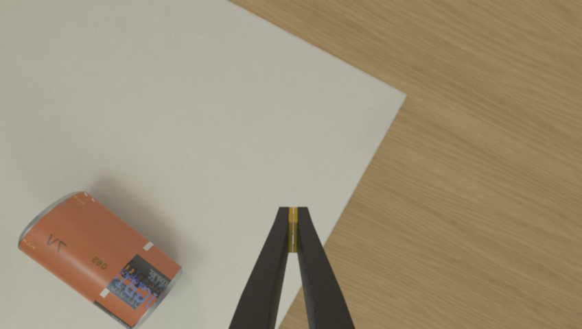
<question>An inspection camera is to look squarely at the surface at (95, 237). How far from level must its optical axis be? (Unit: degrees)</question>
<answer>39</answer>
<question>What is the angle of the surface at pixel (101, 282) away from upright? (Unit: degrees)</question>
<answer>80</answer>
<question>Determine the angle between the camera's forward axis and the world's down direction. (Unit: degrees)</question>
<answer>11</answer>
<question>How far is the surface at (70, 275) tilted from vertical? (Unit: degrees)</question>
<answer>79</answer>
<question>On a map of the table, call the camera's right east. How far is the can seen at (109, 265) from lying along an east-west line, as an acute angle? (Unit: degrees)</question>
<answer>42</answer>
